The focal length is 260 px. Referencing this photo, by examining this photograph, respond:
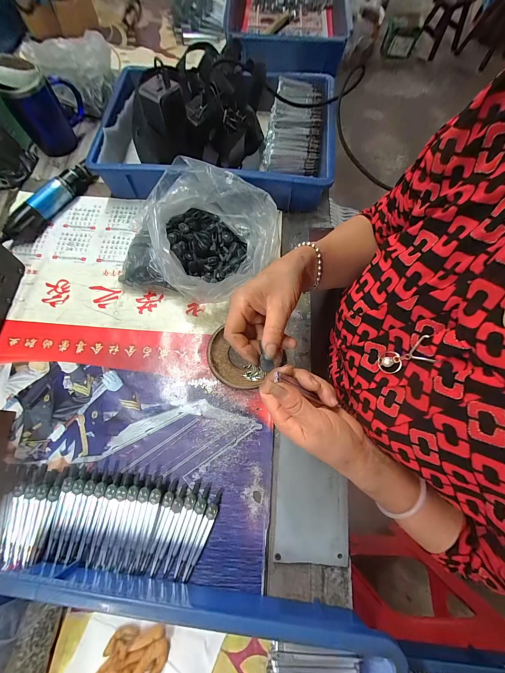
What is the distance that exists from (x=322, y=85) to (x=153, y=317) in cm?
56.5

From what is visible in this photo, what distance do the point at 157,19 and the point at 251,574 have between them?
120.6 cm

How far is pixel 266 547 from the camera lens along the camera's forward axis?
31.2 centimetres

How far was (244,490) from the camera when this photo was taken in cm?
34.0

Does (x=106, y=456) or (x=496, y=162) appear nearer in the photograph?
(x=496, y=162)

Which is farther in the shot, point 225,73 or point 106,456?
point 225,73

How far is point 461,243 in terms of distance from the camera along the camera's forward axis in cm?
20.5

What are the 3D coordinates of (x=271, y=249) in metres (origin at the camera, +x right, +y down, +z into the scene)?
(0.028, -0.137, 0.420)

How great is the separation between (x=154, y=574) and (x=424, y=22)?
9.571 feet

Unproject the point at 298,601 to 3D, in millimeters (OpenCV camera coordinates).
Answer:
(54, 321, 293)

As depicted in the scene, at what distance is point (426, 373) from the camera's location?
0.224 meters

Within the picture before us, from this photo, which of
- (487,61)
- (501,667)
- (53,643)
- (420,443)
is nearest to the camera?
(420,443)

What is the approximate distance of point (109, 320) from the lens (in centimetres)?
42.2

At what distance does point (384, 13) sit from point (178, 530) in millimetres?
2953

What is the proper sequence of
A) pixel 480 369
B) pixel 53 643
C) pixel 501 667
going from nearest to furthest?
pixel 480 369, pixel 53 643, pixel 501 667

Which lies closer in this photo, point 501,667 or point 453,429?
point 453,429

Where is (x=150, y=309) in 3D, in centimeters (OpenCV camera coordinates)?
(-17.7, -4.3, 43.3)

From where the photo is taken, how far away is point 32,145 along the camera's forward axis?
1.698 feet

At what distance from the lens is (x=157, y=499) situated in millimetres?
316

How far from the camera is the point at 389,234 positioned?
33.6cm

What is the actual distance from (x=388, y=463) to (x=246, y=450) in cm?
17.9

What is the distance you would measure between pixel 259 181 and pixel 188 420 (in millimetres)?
400

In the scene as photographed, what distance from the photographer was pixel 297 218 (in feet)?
1.677
